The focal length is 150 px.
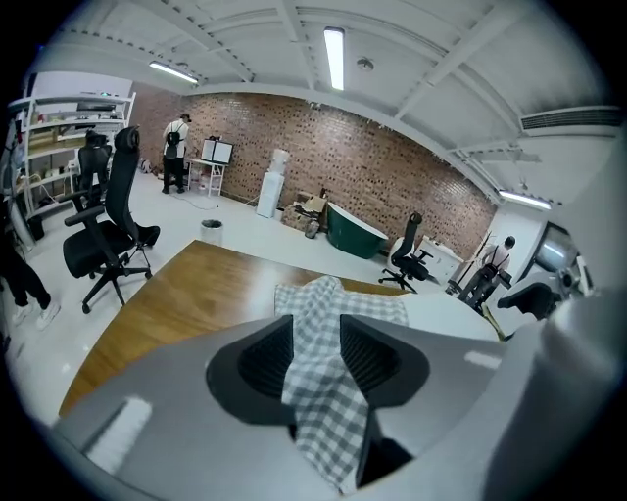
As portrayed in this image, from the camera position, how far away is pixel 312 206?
2.846 metres

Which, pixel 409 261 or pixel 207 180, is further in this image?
pixel 207 180

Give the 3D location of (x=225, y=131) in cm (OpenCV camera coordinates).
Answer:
(-225.3, -280.0, 272.3)

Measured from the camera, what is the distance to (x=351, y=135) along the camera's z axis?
2.653m

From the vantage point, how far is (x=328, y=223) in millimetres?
2903

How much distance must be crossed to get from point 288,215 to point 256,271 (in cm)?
264.3

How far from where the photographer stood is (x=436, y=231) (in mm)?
3275

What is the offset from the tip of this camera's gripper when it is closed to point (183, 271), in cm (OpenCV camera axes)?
(-37.8, 1.3, 21.4)

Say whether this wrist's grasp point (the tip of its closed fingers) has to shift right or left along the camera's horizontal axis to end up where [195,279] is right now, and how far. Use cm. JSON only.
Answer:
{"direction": "left", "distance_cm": 33.3}

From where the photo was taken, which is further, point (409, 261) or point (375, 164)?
point (375, 164)

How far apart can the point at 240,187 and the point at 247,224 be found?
4.877 feet

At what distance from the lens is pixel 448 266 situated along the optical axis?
3077 millimetres

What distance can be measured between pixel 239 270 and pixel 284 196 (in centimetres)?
312.8

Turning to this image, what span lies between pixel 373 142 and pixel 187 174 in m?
4.358

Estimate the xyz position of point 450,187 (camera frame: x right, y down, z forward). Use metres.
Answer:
(3.227, -1.479, 2.839)

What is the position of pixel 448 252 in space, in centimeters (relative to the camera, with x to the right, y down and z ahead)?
(312.6, 14.1, 296.8)

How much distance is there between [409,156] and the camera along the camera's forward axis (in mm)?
2690

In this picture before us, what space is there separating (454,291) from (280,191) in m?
4.956

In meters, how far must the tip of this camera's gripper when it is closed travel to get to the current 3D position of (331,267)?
2.086

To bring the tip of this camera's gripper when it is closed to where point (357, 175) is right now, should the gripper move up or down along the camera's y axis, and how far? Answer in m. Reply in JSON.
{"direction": "up", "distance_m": 1.577}

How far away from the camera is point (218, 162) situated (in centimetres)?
271.2

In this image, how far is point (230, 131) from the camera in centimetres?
272.5

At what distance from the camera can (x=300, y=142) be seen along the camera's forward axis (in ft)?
9.127

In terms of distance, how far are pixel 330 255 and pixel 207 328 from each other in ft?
7.581
